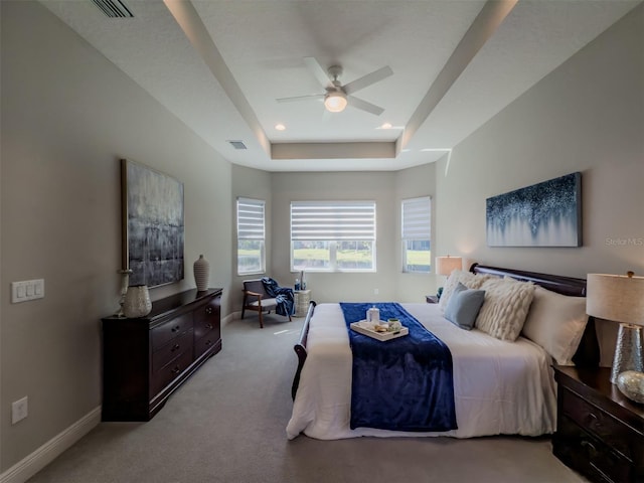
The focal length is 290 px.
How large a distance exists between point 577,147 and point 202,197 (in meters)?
4.33

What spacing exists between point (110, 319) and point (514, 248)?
12.9 feet

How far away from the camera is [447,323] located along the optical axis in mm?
2809

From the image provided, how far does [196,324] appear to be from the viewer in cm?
322

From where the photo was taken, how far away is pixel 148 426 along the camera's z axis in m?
2.29

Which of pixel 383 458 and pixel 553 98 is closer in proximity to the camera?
pixel 383 458

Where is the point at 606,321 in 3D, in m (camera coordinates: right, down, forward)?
(2.01, 0.57, 2.03)

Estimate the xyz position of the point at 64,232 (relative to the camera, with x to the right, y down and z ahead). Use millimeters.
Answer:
(-1836, -61, 2049)

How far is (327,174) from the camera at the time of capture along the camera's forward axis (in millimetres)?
5965

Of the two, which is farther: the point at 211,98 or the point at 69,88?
the point at 211,98

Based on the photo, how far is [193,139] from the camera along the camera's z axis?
12.9 ft

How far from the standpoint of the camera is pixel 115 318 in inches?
91.6

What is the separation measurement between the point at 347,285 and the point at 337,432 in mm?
3907

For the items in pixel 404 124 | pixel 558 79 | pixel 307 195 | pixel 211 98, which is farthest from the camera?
pixel 307 195

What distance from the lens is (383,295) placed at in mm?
5984

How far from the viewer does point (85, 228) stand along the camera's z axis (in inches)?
87.3

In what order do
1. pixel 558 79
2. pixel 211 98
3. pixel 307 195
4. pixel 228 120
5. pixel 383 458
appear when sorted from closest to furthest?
pixel 383 458
pixel 558 79
pixel 211 98
pixel 228 120
pixel 307 195

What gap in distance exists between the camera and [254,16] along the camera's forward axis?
2264 millimetres

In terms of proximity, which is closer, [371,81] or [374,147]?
[371,81]

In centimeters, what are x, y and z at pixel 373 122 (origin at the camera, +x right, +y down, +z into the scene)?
(76, -176, 423)

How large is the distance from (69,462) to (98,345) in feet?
2.52

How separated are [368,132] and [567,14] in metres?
2.88

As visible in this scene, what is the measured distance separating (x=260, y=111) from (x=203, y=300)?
256 centimetres
